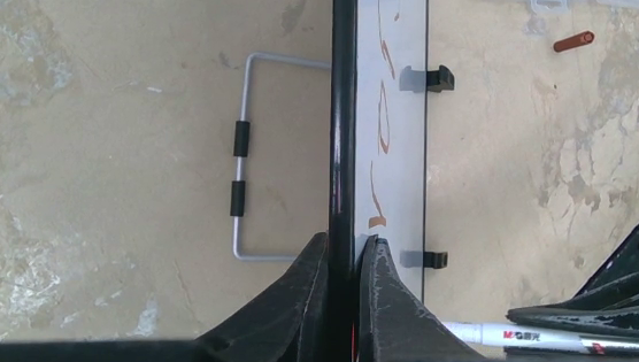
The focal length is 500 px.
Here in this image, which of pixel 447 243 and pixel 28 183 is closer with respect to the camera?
pixel 28 183

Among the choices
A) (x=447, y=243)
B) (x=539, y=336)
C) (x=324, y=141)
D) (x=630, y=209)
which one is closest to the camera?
(x=539, y=336)

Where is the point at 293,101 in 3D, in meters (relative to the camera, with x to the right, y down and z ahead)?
(-0.019, -0.062, 0.387)

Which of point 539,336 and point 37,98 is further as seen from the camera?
point 37,98

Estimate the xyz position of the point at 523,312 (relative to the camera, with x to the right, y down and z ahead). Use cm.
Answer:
(9.2, 5.9, 21.4)

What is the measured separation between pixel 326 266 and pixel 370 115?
47 mm

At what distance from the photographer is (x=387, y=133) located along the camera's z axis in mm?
170

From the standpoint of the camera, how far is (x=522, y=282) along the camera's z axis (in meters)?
0.457

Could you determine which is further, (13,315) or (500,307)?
(500,307)

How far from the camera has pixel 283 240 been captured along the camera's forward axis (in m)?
0.385

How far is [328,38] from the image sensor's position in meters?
0.395

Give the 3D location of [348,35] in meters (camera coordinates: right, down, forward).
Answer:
(0.007, -0.035, 0.116)

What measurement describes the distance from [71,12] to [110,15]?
0.076 ft

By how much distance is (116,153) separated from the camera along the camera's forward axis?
0.350m

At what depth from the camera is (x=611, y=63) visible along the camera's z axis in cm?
49.2

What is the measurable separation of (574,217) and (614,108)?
0.130 metres

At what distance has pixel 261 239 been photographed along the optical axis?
38.0 centimetres

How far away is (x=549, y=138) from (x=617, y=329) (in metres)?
0.318

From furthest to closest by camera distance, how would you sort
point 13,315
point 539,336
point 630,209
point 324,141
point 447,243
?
point 630,209 → point 447,243 → point 324,141 → point 13,315 → point 539,336

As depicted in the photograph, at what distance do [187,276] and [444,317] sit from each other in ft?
0.722

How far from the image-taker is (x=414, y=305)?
9.1 cm

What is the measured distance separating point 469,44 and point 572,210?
20.0 centimetres

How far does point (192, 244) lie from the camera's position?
0.366 metres
